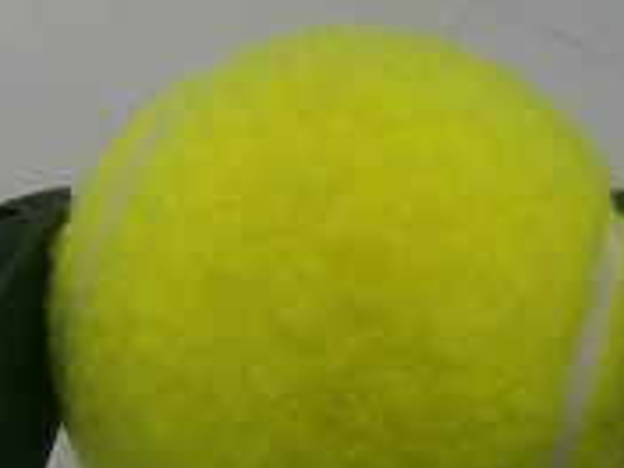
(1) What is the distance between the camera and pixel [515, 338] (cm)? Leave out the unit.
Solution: 7.4
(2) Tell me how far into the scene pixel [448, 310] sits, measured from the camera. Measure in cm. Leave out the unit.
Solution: 7.3
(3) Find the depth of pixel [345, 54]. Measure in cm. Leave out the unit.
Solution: 8.7
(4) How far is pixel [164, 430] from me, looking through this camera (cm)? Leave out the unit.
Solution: 7.7
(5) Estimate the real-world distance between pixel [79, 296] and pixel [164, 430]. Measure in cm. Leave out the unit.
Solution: 1.9
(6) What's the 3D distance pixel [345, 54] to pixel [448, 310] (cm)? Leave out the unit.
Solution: 3.2
